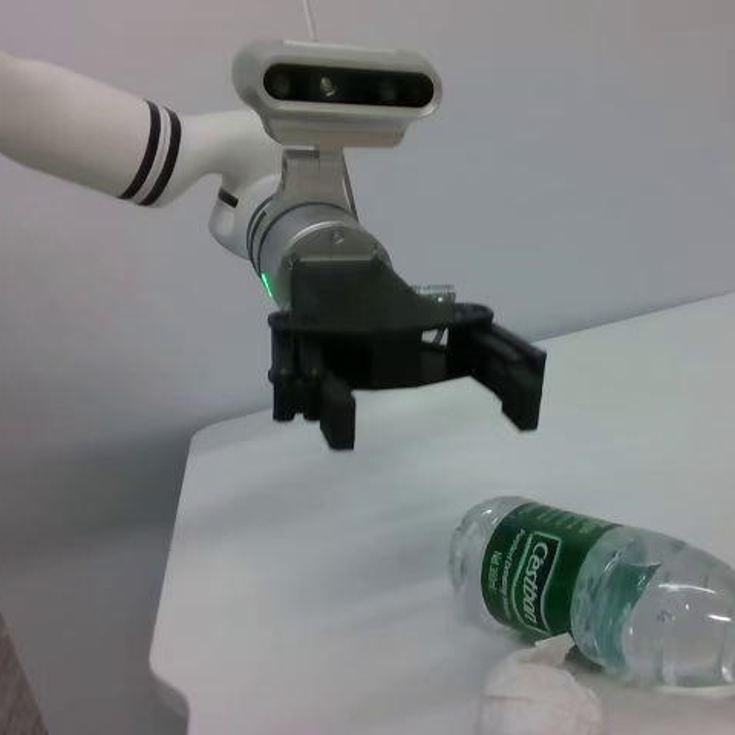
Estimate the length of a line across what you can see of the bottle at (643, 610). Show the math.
Actual span ≈ 6.1 cm
Edge pixels: (619, 677), (671, 538)
Span in pixels = √((671 - 619)² + (677 - 538)²) = 148 px
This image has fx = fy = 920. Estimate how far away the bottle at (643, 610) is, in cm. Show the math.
Depth = focal length × actual span / span in pixels = 920 × 6.1 / 148 = 37.9 cm
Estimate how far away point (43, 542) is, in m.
0.84
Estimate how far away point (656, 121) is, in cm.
87.8
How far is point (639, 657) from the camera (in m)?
0.37
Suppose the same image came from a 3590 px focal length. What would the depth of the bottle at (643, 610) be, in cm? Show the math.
Depth = focal length × actual span / span in pixels = 3590 × 6.1 / 148 = 148.0 cm
